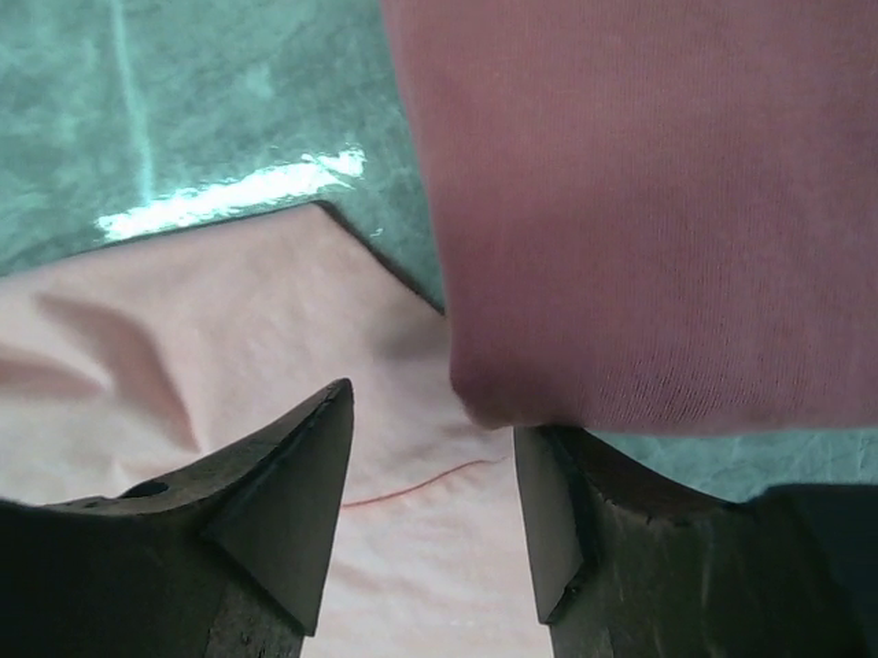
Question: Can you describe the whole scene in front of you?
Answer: I see a pale pink cloth and a darker, dusky red cloth over a shiny greenish surface. The two dark fingers of my gripper reach in from the bottom of the view. A bright streak of light reflects off the surface near the pale cloth.

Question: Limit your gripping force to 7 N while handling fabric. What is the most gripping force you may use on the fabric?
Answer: I may use at most 7 N of gripping force.

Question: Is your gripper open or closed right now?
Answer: My gripper is open, with a clear gap between its fingers.

Question: Which direction, left or right, aligns the end effector with the point at x=645, y=206?
Answer: right

Question: Forward distance along the gripper's axis, fingertips to the point at x=645, y=206 in millimeters?
Answer: 6

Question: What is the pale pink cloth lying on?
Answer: The pale pink cloth is lying on a shiny greenish surface.

